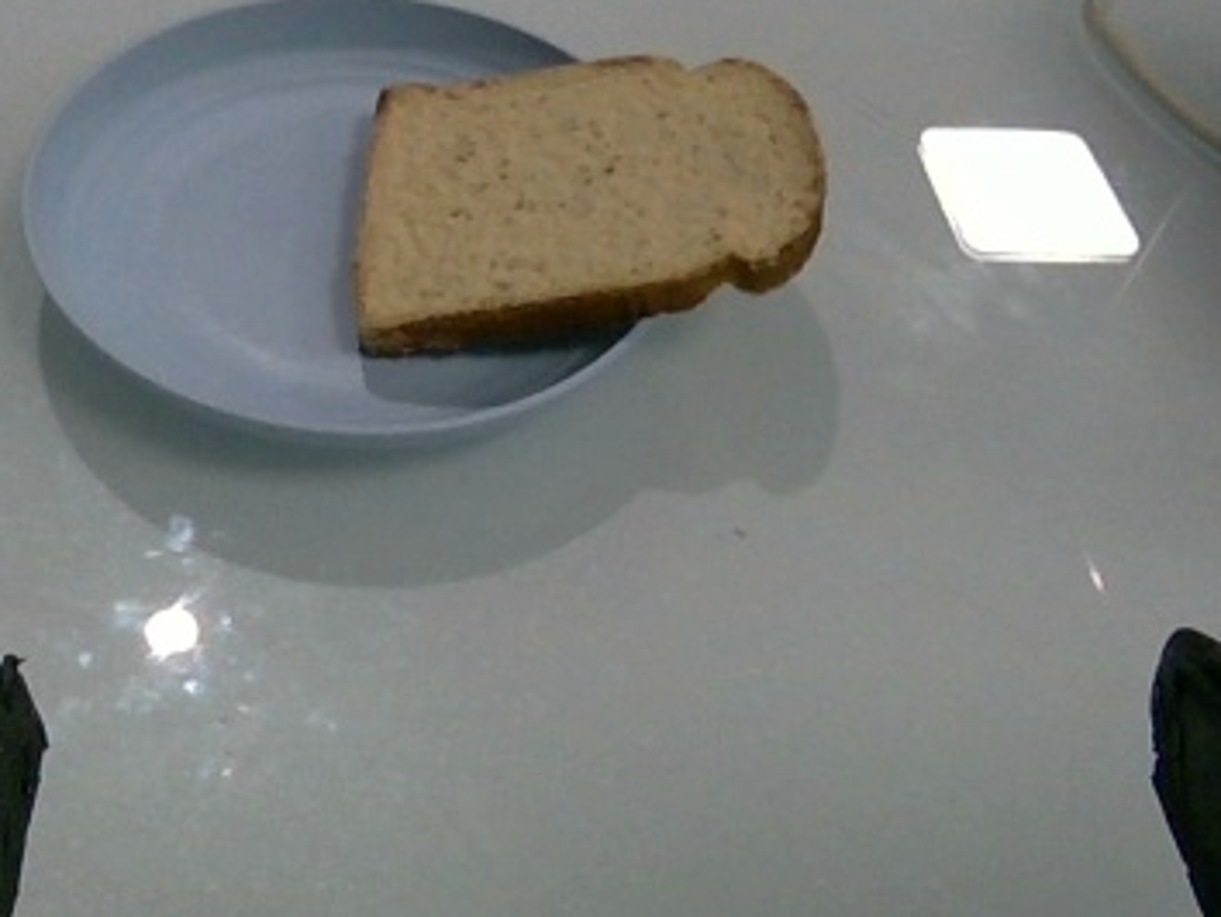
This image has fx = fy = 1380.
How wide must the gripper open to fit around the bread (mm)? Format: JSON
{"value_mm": 135}
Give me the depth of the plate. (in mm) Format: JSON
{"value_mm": 451}
